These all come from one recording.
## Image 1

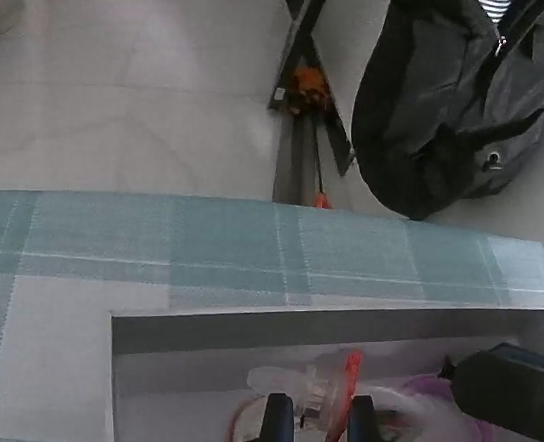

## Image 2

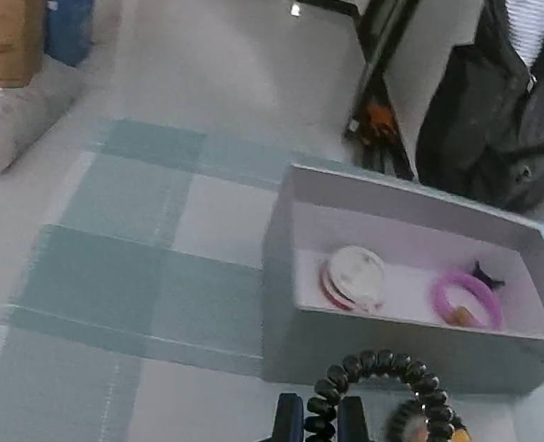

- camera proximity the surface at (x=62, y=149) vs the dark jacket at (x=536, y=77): The dark jacket at (x=536, y=77).
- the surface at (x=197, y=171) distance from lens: 30.5 centimeters.
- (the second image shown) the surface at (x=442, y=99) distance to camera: 61.5 centimeters.
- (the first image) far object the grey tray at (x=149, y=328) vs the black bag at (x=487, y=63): The black bag.
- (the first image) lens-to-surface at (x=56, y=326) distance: 16.4 centimeters.
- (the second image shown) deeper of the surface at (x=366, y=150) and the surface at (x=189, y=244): The surface at (x=366, y=150).
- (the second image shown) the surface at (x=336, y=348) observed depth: 18.2 centimeters.
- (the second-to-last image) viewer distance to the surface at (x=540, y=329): 16.4 centimeters.
